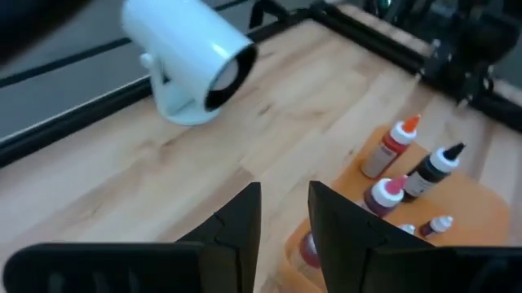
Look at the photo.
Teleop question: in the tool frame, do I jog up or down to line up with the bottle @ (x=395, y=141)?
It's down in the gripper's frame.
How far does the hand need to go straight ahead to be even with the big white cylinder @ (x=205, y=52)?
The big white cylinder @ (x=205, y=52): 8.6 in.
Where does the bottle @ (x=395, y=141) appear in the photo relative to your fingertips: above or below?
The bottle @ (x=395, y=141) appears above the fingertips in the photo.
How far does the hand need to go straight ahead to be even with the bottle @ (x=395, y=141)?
The bottle @ (x=395, y=141): 8.9 in.
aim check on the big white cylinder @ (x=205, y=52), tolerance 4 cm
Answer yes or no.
No.
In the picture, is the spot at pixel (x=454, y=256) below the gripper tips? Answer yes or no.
Yes.
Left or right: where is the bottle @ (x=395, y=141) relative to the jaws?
Hmm, right.
